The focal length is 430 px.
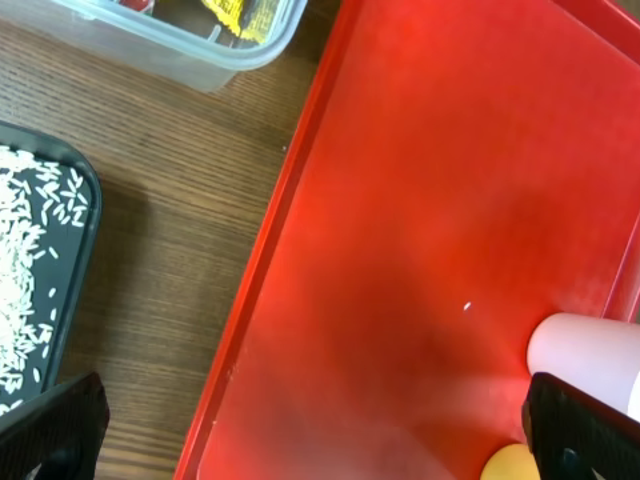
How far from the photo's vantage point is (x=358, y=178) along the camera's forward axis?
257mm

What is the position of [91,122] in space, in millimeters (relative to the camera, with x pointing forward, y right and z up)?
(210, -112, 58)

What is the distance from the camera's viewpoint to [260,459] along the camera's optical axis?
0.256m

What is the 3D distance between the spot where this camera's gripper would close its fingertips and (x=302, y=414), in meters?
0.182

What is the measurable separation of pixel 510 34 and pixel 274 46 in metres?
0.212

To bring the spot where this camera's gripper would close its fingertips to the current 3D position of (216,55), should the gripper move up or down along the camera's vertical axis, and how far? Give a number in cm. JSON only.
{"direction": "up", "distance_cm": 9.2}

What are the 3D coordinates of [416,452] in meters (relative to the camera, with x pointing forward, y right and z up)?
(0.293, 0.066, -0.145)

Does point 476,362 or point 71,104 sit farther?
point 476,362

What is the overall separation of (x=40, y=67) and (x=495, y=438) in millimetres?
363

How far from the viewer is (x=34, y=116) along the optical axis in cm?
20.2

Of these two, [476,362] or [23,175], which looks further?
[476,362]

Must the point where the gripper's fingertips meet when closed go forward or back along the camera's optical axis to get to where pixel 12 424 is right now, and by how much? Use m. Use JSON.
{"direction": "back", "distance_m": 0.027}

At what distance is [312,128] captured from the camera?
9.60 inches

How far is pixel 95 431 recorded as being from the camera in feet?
0.297

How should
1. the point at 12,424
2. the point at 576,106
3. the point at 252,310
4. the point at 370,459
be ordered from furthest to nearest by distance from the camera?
the point at 576,106 > the point at 370,459 > the point at 252,310 > the point at 12,424

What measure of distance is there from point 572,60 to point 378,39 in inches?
5.98

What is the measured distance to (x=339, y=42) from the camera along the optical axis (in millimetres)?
244

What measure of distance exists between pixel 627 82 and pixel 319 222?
26.3cm

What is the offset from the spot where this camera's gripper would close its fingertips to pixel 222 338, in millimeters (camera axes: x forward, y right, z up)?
(148, -54, -21)

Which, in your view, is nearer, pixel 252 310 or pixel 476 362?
pixel 252 310

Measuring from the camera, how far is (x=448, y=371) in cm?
29.5

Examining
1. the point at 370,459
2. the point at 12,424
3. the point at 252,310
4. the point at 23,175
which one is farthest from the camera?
the point at 370,459

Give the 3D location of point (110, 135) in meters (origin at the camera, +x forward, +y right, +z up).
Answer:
(0.214, -0.104, 0.052)

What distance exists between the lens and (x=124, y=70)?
8.37 inches

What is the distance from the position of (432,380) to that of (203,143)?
210 millimetres

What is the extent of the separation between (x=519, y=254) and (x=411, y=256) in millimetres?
87

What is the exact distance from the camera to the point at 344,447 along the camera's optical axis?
27.4cm
